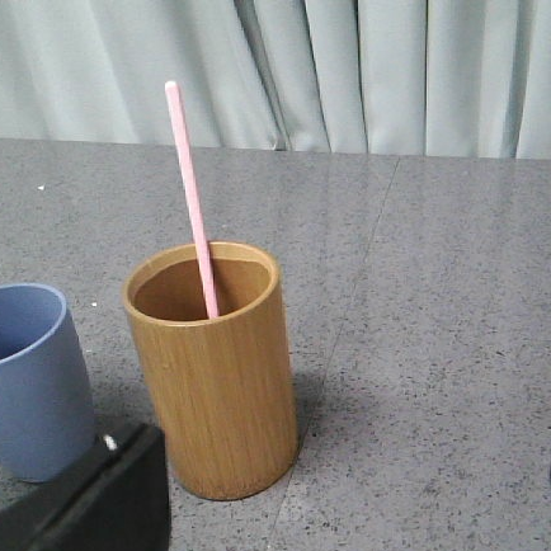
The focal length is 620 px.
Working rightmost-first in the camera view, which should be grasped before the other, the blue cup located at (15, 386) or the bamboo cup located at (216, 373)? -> the bamboo cup
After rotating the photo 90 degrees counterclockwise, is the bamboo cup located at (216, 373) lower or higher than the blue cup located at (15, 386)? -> higher
